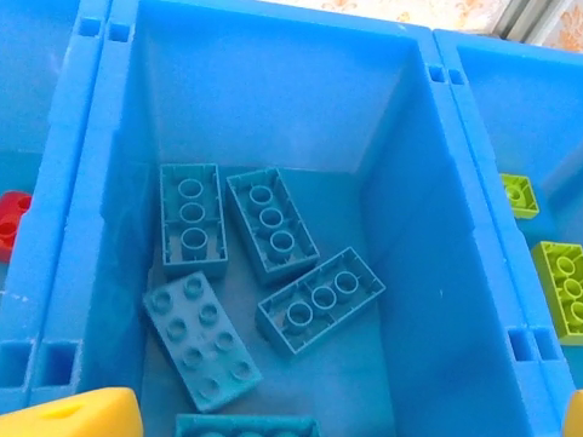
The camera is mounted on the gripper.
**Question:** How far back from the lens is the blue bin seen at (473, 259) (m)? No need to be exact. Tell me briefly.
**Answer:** I'd say 0.18 m.

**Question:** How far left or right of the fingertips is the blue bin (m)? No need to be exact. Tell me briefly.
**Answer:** Roughly 0.05 m right for the blue bin.

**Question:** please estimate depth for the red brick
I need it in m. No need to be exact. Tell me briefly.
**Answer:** 0.23 m or so.

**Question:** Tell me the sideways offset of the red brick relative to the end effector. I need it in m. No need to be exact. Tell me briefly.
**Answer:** Probably 0.17 m left.

